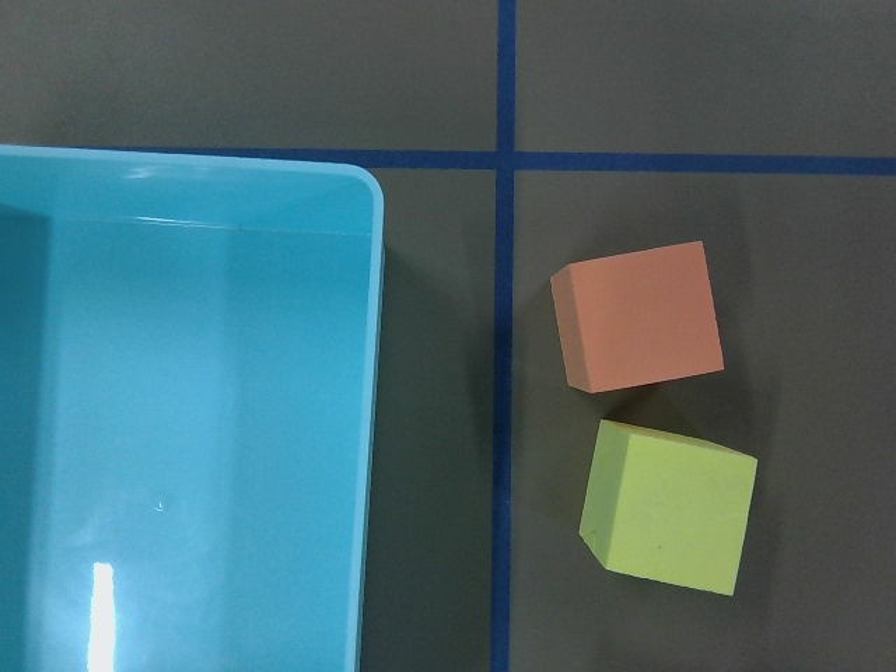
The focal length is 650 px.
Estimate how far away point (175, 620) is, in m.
0.36
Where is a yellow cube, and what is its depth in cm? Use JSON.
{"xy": [668, 508], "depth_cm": 30.0}
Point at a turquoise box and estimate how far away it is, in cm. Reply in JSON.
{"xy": [182, 420], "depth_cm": 35.8}
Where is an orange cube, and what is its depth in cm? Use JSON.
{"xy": [637, 314], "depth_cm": 30.1}
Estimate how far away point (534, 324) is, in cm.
36.1
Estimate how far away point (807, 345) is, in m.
0.36
